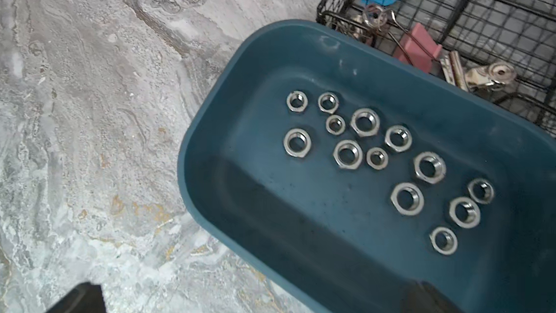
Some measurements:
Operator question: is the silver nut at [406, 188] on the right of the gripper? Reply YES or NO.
YES
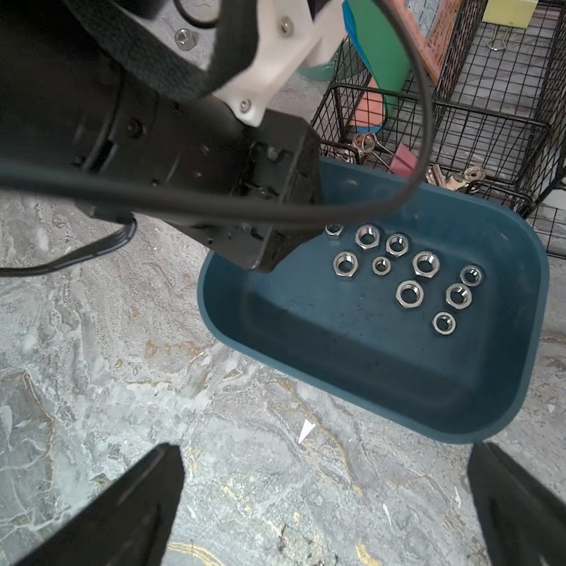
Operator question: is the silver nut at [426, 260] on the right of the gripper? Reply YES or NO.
YES
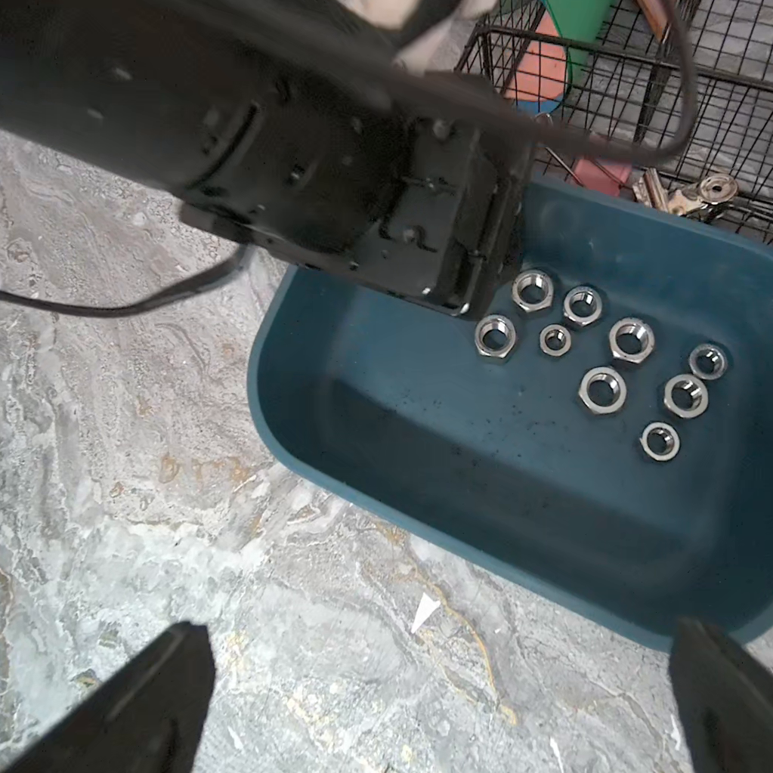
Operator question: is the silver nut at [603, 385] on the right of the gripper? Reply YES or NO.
YES
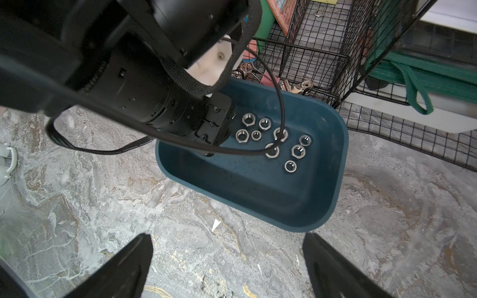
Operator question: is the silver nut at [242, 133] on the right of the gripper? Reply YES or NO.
YES
